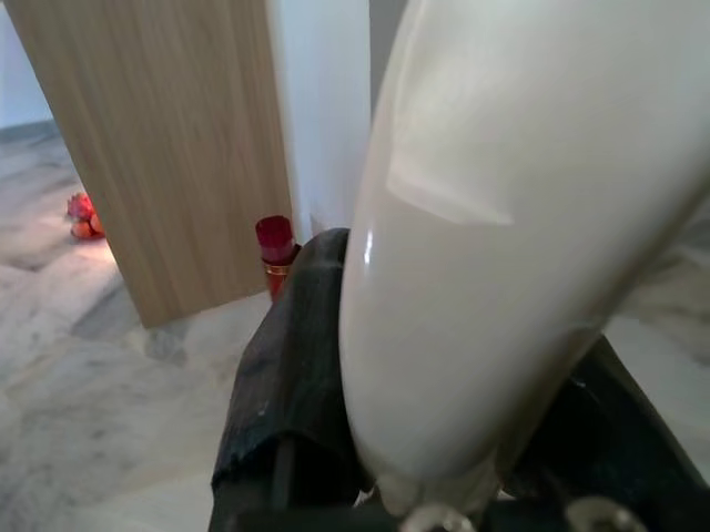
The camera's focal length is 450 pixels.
- farther from viewpoint the smooth dustpan handle at (x=500, y=222) vs the spot at pixel (x=302, y=19): spot at pixel (x=302, y=19)
- which nearer the spot at pixel (x=281, y=142) vs the spot at pixel (x=164, y=23): spot at pixel (x=164, y=23)
- the spot at pixel (x=580, y=251) z-depth (centimetres): 6.7
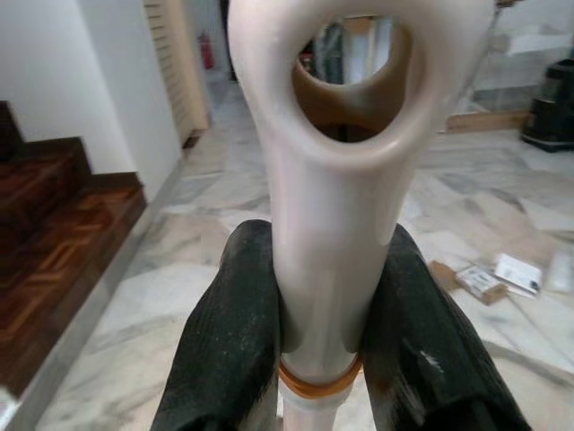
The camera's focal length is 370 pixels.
- farther from viewpoint the spot at pixel (x=120, y=395) vs the cream brush handle at (x=336, y=206): spot at pixel (x=120, y=395)
- which nearer the spot at pixel (x=488, y=293) vs the spot at pixel (x=249, y=303): spot at pixel (x=249, y=303)
- the spot at pixel (x=292, y=320) z-depth (centimetres): 7.4
